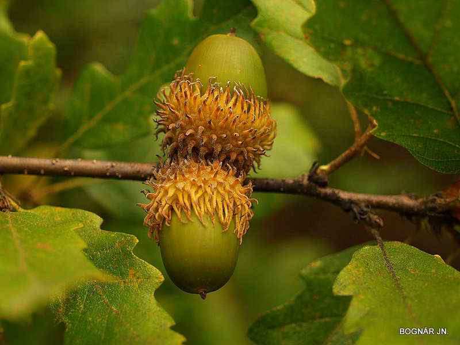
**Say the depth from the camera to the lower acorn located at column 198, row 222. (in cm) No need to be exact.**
17 cm

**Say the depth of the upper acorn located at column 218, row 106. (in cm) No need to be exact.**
18 cm

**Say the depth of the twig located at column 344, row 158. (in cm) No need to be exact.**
20 cm

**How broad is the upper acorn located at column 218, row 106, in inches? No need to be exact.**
1 in

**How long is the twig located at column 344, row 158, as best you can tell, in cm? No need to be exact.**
2 cm

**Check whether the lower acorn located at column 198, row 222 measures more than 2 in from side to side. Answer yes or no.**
No

